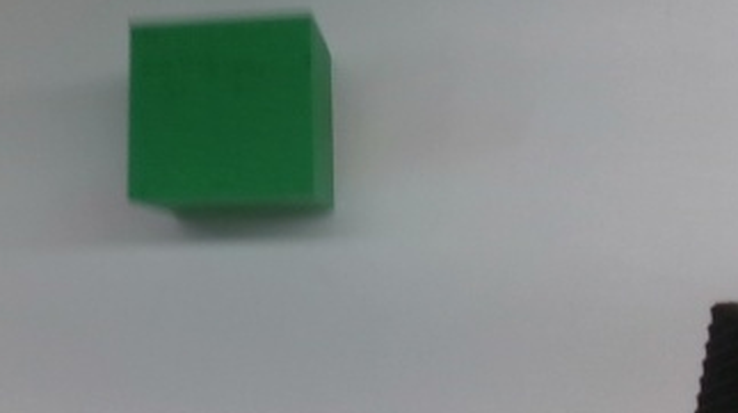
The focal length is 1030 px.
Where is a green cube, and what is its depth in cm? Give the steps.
Position in the image: (227, 74)
Edges: (230, 19), (230, 211)
Size in pixels = 211 - 19 = 192 px
Actual size ~ 4.9 cm
Distance from the camera = focal length * actual size / size in pixels = 1030 * 4.9 / 192 = 26.3 cm
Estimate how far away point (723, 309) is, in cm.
11.4
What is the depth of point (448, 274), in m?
0.296
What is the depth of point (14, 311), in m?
0.317
